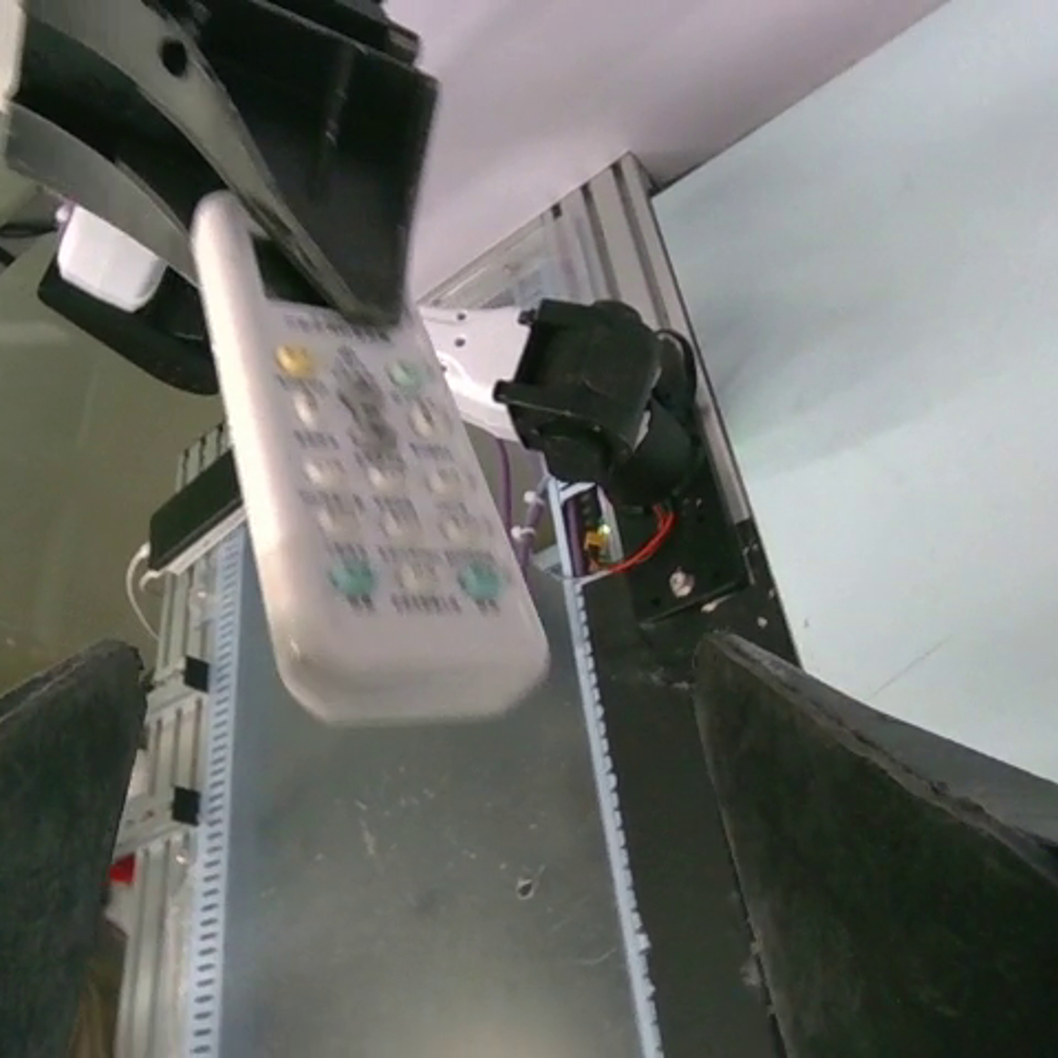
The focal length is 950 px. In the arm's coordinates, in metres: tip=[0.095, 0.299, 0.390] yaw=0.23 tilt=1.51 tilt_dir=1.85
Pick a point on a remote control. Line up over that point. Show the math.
Remote control: at (391, 583)
Where the gripper would land: (464, 667)
Offset right in the image ≈ -0.008 m
Offset up in the image ≈ 0.015 m
Image right, in the arm's axes = (cos(yaw), sin(yaw)) = (cos(0.23), sin(0.23)) = (0.974, 0.228)
Image up, in the arm's axes = (-sin(yaw), cos(yaw)) = (-0.228, 0.974)
Move = offset right * image right + offset up * image up = -0.008 * (0.974, 0.228) + 0.015 * (-0.228, 0.974) = (-0.011, 0.013) m
Target = tip + move = (0.095, 0.299) + (-0.011, 0.013) = (0.084, 0.312) m
Distance to move = sqrt((-0.011)^2 + 0.013^2) = 0.017 m
Lined up before moving (within 0.02 m)? 0.017 < 0.02, so yes
